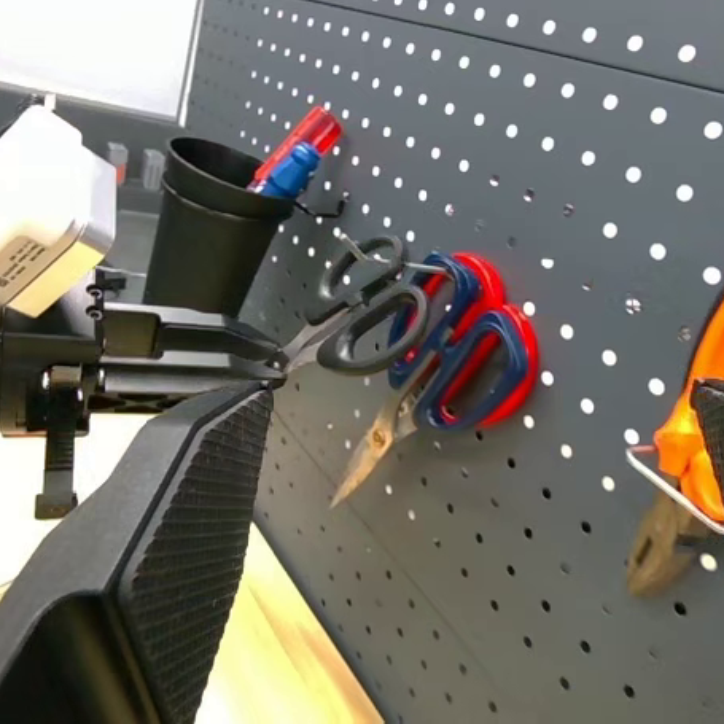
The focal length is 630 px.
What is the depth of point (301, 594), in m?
0.50
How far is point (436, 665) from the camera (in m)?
0.38
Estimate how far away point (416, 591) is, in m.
0.39
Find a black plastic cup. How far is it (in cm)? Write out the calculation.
Location: (215, 226)
Endpoints: (159, 218), (272, 238)
Size in pixels = sqrt((272 - 159)**2 + (238 - 218)**2) = 115 px
Physical size ~ 7.4 cm
Distance from the camera = focal length * physical size / size in pixels = 630 * 7.4 / 115 = 40.5 cm
